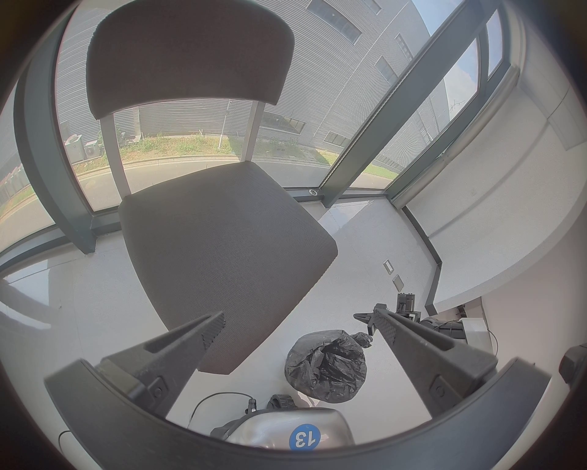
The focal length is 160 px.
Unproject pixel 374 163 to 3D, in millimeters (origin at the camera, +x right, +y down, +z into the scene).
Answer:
(749, -668, 1289)

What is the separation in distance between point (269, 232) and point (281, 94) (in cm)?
57.1

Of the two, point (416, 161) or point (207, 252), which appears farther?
point (416, 161)

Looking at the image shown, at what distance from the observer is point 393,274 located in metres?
1.203

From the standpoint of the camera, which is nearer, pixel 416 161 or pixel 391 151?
pixel 391 151

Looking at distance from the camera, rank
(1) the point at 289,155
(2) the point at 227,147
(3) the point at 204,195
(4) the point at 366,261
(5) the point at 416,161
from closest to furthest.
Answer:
1. (3) the point at 204,195
2. (2) the point at 227,147
3. (1) the point at 289,155
4. (4) the point at 366,261
5. (5) the point at 416,161

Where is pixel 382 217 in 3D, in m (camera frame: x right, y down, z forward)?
(1.032, -0.215, 1.679)

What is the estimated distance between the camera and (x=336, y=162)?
1.036 m

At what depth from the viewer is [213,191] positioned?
12.60 inches

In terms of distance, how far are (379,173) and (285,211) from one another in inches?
64.72

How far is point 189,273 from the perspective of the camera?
21.6cm

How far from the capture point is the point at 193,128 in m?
0.429

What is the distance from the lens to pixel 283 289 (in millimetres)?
271

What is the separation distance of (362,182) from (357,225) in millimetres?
528

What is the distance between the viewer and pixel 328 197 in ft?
3.885

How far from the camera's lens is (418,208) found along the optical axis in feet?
6.535

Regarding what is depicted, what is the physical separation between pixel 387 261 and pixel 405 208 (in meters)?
1.452

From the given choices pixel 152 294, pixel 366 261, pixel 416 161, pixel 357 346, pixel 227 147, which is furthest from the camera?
pixel 416 161

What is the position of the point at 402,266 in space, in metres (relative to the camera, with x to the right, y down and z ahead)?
(1.056, 0.302, 1.329)

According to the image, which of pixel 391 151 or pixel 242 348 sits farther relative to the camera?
pixel 391 151

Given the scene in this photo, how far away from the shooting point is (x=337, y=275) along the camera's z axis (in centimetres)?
92.1

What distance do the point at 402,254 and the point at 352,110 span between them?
1422 mm

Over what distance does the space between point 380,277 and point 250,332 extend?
3.802ft
